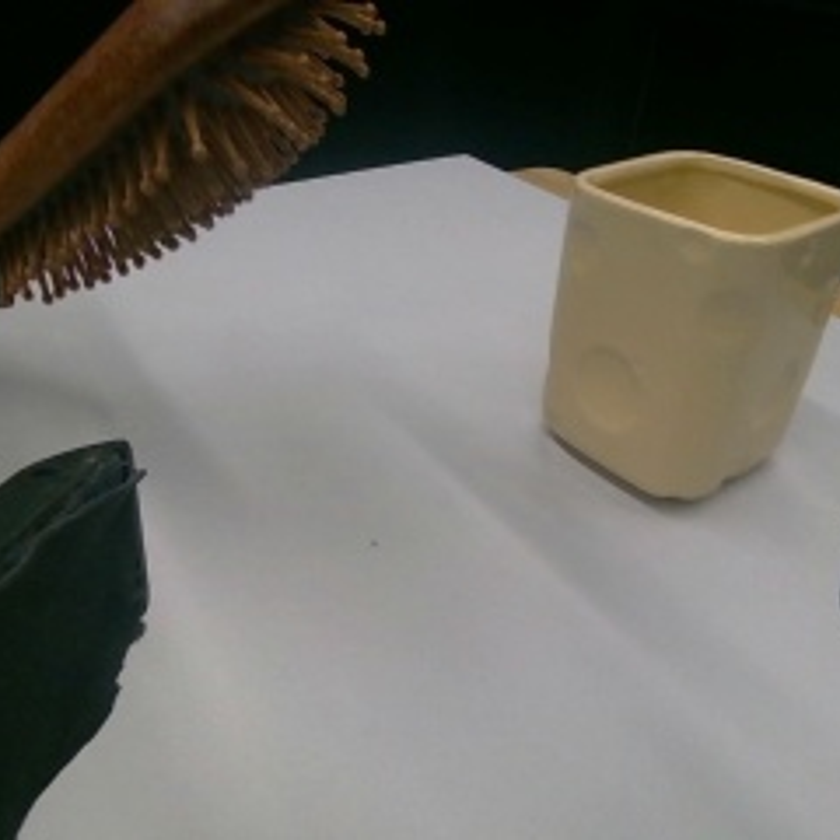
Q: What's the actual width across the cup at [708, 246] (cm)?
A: Just about 9.5 cm.
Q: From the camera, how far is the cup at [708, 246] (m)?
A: 0.230 m or so.
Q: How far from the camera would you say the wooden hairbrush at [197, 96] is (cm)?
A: The depth is 16.0 cm.
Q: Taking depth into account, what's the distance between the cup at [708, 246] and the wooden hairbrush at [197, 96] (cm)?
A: Close to 15.2 cm.
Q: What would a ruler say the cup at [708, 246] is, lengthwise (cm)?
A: I'd put the cup at [708, 246] at 13.3 cm.
